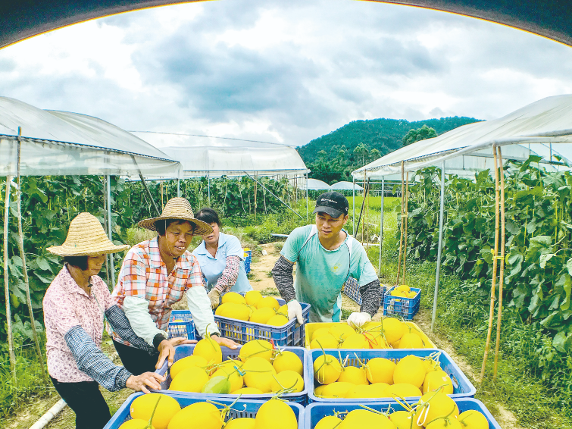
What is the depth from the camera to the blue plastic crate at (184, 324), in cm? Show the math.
Opposite edges: (187, 310), (187, 339)
Actual size parallel to the image plane ~ 24.2 cm
Size in the image = 339 - 310 = 29 px
Focal length ~ 410 px
Distance = focal length * actual size / size in the image = 410 * 24.2 / 29 = 342.1 cm
